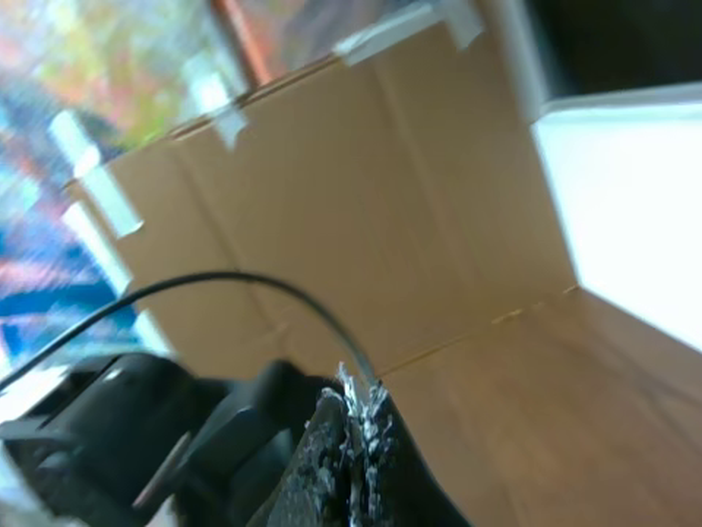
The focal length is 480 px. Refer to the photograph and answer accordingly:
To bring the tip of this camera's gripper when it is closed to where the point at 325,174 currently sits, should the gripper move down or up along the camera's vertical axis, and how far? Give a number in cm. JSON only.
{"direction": "up", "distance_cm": 19.8}

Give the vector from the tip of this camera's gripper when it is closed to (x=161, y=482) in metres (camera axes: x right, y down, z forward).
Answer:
(-0.090, 0.071, 0.132)

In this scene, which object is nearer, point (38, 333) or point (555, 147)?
point (555, 147)

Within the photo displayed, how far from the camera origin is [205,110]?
833mm

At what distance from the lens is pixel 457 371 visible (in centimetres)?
90.0

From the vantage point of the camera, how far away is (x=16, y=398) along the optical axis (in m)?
0.253

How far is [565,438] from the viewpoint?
0.653m

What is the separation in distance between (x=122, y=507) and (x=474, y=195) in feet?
2.674

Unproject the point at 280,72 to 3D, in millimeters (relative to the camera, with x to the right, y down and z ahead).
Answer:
(-125, -336, 830)

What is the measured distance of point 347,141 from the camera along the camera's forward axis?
0.866 meters

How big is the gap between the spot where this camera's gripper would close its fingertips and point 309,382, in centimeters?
13.6

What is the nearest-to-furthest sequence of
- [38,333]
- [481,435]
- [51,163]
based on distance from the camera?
[481,435]
[51,163]
[38,333]

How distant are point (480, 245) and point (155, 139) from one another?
0.638m

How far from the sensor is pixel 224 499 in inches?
8.74

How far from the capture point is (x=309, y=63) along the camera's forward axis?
83.2 centimetres

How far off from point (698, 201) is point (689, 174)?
0.111 feet

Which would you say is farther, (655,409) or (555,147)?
(555,147)

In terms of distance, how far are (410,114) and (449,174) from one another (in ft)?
0.440

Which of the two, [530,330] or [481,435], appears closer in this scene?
[481,435]

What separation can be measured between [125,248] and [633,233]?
2.855ft

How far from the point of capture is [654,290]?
2.438 feet

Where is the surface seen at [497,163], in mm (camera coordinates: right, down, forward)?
(279, -190, 899)

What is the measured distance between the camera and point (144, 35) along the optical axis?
792mm

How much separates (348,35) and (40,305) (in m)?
0.761

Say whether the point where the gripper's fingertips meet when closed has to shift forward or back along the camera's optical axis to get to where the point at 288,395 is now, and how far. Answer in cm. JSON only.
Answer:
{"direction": "forward", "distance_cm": 11.8}

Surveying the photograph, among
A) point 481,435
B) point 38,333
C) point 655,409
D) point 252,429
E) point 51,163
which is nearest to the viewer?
point 252,429

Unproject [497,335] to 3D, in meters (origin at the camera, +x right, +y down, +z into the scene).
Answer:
(0.292, 0.144, 0.943)
